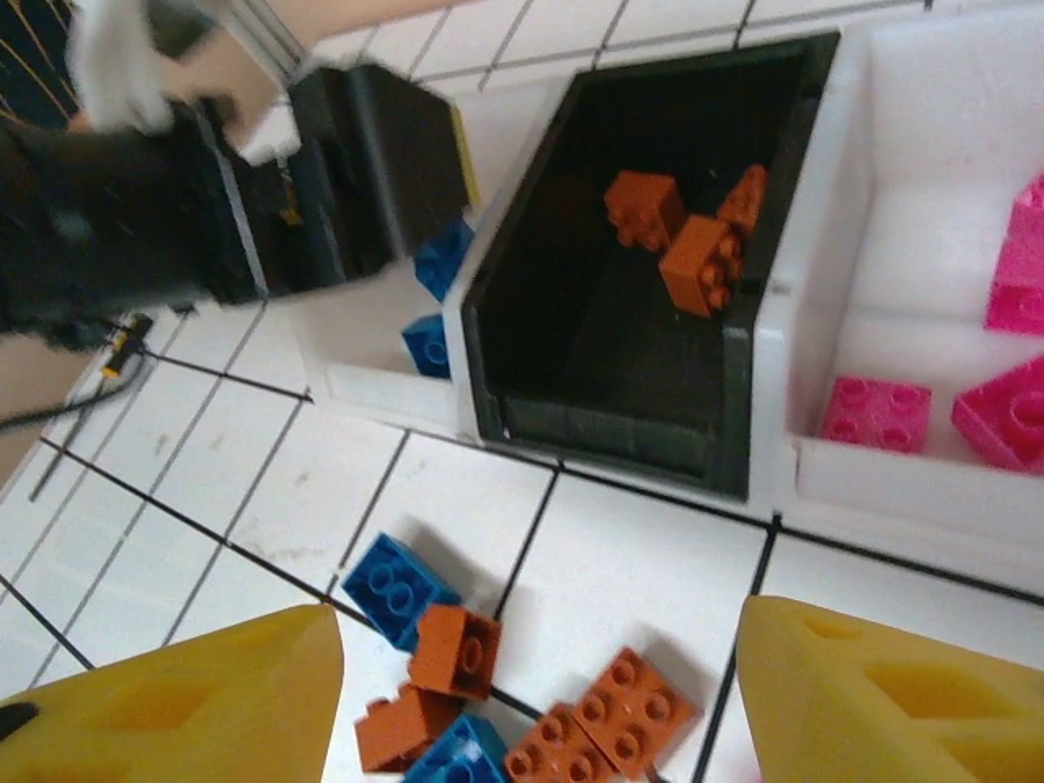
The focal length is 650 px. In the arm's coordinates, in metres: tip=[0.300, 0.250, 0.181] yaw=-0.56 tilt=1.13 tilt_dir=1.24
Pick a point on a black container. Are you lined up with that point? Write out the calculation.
Black container: pixel (589, 367)
Going straight down, the gripper lands at: (756, 754)
Error right in the image ≈ -0.042 m
Error up in the image ≈ 0.171 m
Image right, in the arm's axes = (cos(yaw), sin(yaw)) = (cos(-0.56), sin(-0.56)) = (0.847, -0.531)
Image up, in the arm's axes = (-sin(yaw), cos(yaw)) = (0.531, 0.847)
Move = error right * image right + error up * image up = -0.042 * (0.847, -0.531) + 0.171 * (0.531, 0.847) = (0.055, 0.167) m
Target = tip + move = (0.300, 0.250) + (0.055, 0.167) = (0.355, 0.417) m
Distance to move = sqrt(0.055^2 + 0.167^2) = 0.176 m
Lined up (within 0.02 m)? 0.176 >= 0.02, so no
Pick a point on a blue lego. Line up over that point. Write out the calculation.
Blue lego: pixel (393, 586)
Going straight down, the gripper lands at: (756, 754)
Error right in the image ≈ -0.139 m
Error up in the image ≈ 0.073 m
Image right, in the arm's axes = (cos(yaw), sin(yaw)) = (cos(-0.56), sin(-0.56)) = (0.847, -0.531)
Image up, in the arm's axes = (-sin(yaw), cos(yaw)) = (0.531, 0.847)
Move = error right * image right + error up * image up = -0.139 * (0.847, -0.531) + 0.073 * (0.531, 0.847) = (-0.079, 0.136) m
Target = tip + move = (0.300, 0.250) + (-0.079, 0.136) = (0.221, 0.386) m
Distance to move = sqrt((-0.079)^2 + 0.136^2) = 0.157 m
Already lined up (within 0.02 m)? 0.157 >= 0.02, so no
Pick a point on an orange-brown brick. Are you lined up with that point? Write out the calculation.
Orange-brown brick: pixel (632, 713)
Going straight down, the gripper lands at: (756, 754)
Error right in the image ≈ -0.035 m
Error up in the image ≈ 0.013 m
Image right, in the arm's axes = (cos(yaw), sin(yaw)) = (cos(-0.56), sin(-0.56)) = (0.847, -0.531)
Image up, in the arm's axes = (-sin(yaw), cos(yaw)) = (0.531, 0.847)
Move = error right * image right + error up * image up = -0.035 * (0.847, -0.531) + 0.013 * (0.531, 0.847) = (-0.023, 0.030) m
Target = tip + move = (0.300, 0.250) + (-0.023, 0.030) = (0.277, 0.280) m
Distance to move = sqrt((-0.023)^2 + 0.030^2) = 0.038 m
Lined up (within 0.02 m)? 0.038 >= 0.02, so no
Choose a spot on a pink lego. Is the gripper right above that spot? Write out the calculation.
Pink lego: pixel (878, 415)
Going straight down, the gripper lands at: (756, 754)
Error right in the image ≈ 0.069 m
Error up in the image ≈ 0.099 m
Image right, in the arm's axes = (cos(yaw), sin(yaw)) = (cos(-0.56), sin(-0.56)) = (0.847, -0.531)
Image up, in the arm's axes = (-sin(yaw), cos(yaw)) = (0.531, 0.847)
Move = error right * image right + error up * image up = 0.069 * (0.847, -0.531) + 0.099 * (0.531, 0.847) = (0.111, 0.047) m
Target = tip + move = (0.300, 0.250) + (0.111, 0.047) = (0.411, 0.297) m
Distance to move = sqrt(0.111^2 + 0.047^2) = 0.121 m
Lined up (within 0.02 m)? 0.121 >= 0.02, so no
